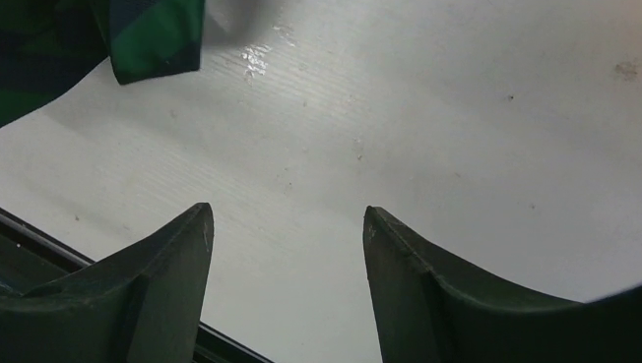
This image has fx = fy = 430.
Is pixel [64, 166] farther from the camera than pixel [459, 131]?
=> Yes
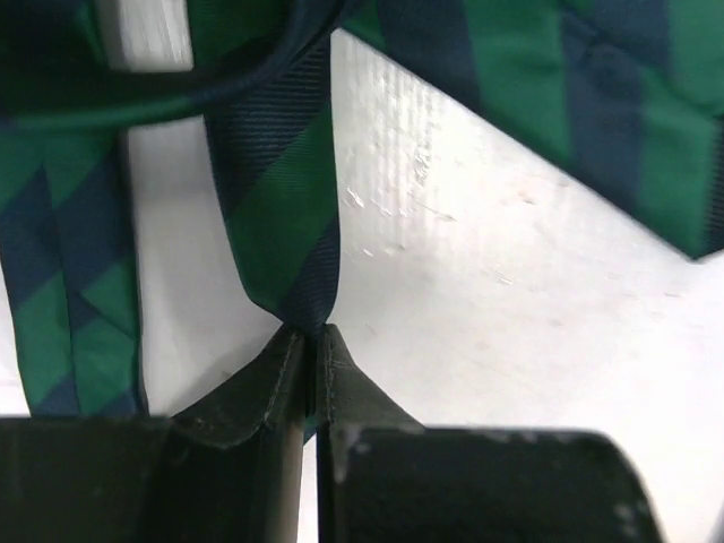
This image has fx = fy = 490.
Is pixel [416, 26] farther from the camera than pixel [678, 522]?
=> No
